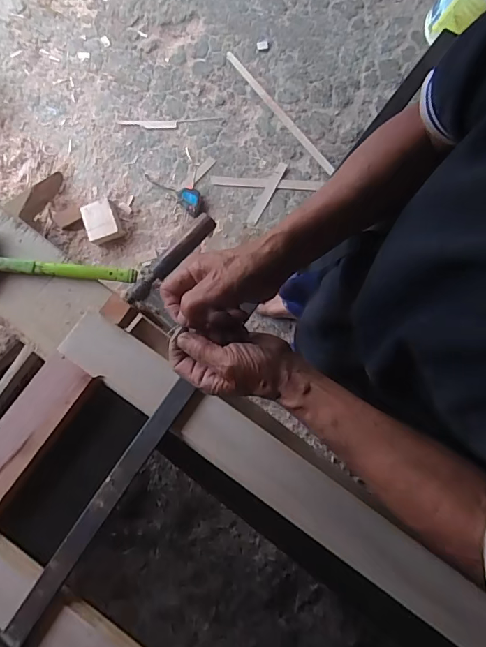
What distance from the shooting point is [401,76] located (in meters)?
1.406

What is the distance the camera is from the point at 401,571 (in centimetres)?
60.2

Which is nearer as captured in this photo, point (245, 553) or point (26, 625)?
point (26, 625)

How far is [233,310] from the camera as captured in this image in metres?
0.464

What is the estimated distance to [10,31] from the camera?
132.4 cm

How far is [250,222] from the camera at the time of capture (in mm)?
1369

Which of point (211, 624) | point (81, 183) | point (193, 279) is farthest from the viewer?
point (81, 183)

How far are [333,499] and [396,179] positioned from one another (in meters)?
0.411

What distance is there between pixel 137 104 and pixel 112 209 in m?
0.375

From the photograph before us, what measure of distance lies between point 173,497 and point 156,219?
0.795 m

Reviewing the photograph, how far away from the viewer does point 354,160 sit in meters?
0.425

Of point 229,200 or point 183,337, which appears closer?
point 183,337

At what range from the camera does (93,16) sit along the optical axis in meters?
1.330

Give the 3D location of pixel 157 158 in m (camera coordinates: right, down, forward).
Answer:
(-0.282, -0.548, 1.354)

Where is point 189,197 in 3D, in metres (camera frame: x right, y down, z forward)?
(-0.170, -0.404, 1.321)

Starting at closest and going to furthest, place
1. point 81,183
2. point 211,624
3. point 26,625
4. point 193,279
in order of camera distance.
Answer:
point 193,279 → point 26,625 → point 211,624 → point 81,183

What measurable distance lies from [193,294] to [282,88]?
123.1 cm

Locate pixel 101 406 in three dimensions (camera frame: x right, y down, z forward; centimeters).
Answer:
(-20.8, 11.4, 65.7)

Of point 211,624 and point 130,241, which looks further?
point 130,241

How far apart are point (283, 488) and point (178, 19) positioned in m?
1.490

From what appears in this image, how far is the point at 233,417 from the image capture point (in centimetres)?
60.3

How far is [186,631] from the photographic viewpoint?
3.528 feet

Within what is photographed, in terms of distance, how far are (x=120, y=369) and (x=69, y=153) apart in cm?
106.1
